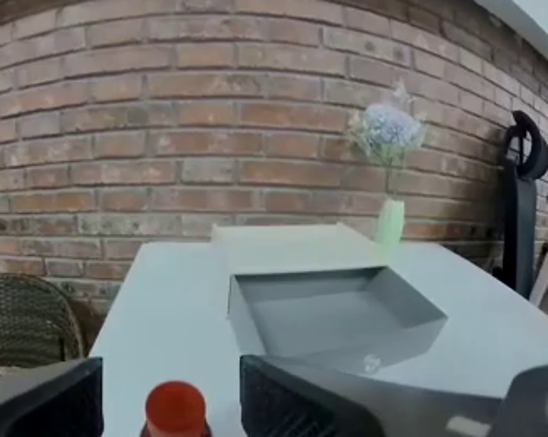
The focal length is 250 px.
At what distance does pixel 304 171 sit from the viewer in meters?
0.58

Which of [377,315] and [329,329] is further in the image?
[377,315]

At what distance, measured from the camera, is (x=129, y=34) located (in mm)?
394

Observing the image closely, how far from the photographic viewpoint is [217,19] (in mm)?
441

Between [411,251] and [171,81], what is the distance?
0.68 m

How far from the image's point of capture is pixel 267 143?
539mm

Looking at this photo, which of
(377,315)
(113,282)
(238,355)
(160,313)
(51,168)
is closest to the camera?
(238,355)

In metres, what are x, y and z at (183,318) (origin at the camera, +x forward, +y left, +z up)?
(0.300, 0.111, -0.133)

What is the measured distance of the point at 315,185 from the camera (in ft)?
1.96

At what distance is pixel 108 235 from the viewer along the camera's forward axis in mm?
485

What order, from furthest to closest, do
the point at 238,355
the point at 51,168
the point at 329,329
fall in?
the point at 51,168 → the point at 329,329 → the point at 238,355

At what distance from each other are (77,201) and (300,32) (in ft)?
2.00

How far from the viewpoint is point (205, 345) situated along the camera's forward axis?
0.26 meters

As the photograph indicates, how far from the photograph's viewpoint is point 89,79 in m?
0.39

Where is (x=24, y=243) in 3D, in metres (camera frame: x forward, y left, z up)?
(0.417, 0.600, -0.054)

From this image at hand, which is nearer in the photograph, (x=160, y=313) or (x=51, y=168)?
(x=160, y=313)

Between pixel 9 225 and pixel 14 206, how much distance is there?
5.7 centimetres

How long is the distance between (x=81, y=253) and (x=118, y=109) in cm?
35.0

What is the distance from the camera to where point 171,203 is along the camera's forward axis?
20.13 inches

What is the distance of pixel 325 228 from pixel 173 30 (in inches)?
18.95

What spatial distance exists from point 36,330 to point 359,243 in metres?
0.72

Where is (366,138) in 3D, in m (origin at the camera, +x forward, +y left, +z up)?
(0.497, -0.178, 0.150)

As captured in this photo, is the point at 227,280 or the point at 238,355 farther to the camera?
the point at 227,280
